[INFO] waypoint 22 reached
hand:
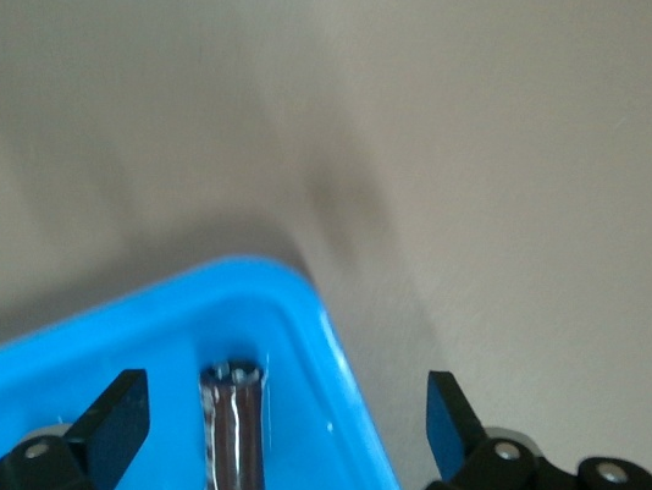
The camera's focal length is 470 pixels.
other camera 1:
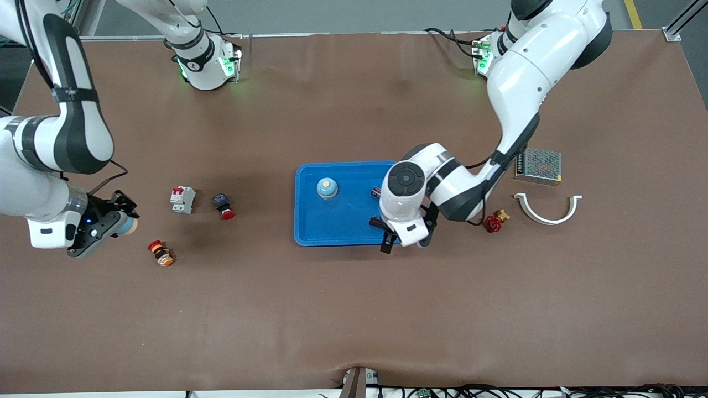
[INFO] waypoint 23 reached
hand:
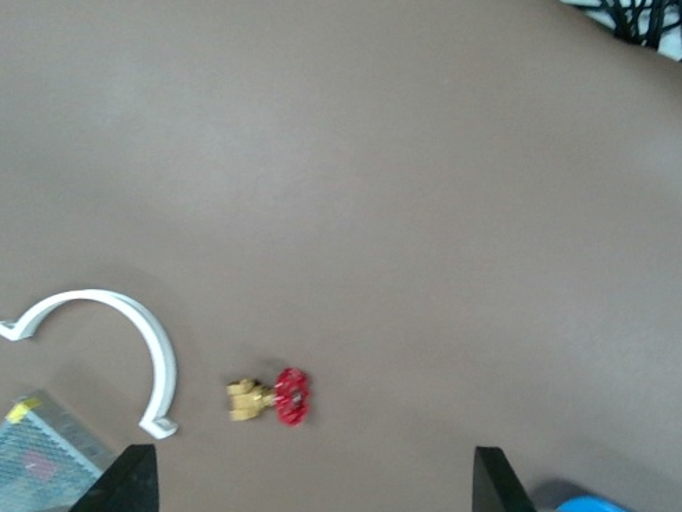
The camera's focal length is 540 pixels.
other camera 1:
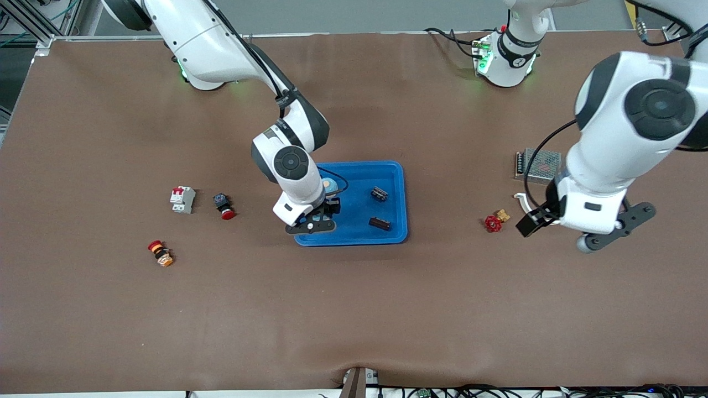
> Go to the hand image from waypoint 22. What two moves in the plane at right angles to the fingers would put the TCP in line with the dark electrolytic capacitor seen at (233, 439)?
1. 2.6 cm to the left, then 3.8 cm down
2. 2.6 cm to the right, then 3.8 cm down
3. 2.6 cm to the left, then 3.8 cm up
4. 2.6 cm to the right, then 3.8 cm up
1
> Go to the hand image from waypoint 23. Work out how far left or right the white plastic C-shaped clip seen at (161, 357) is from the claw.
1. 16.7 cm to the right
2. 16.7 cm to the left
2
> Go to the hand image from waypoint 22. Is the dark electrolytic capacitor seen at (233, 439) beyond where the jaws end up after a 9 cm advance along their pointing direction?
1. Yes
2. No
2
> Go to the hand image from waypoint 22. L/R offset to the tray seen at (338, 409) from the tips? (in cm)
1.9 cm to the right
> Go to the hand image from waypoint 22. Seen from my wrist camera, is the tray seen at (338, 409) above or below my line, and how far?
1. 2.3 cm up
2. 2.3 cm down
2
